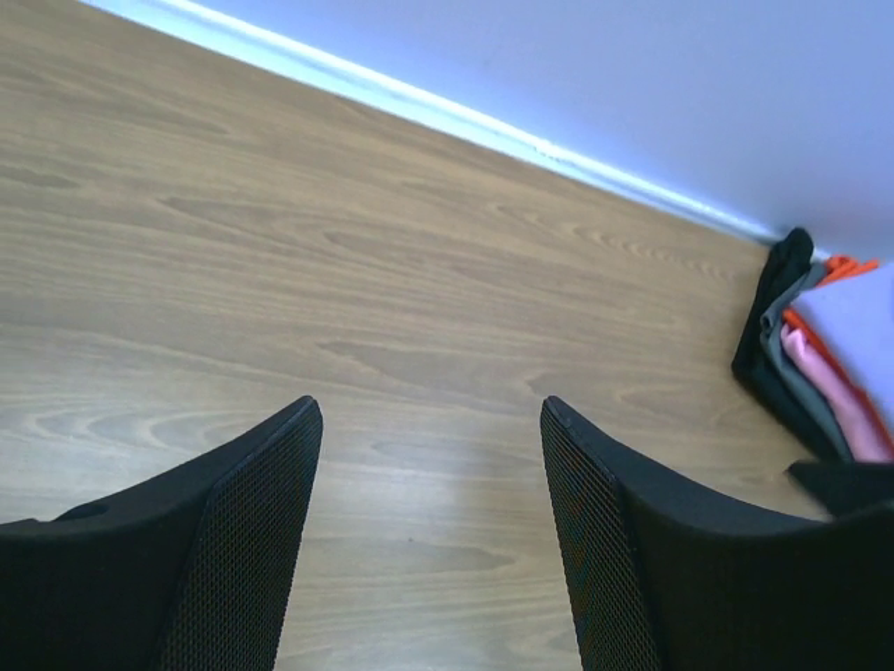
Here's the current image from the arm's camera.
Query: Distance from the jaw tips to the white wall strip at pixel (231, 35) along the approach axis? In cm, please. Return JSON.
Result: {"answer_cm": 40.7}
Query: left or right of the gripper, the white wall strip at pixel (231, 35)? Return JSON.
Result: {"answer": "left"}
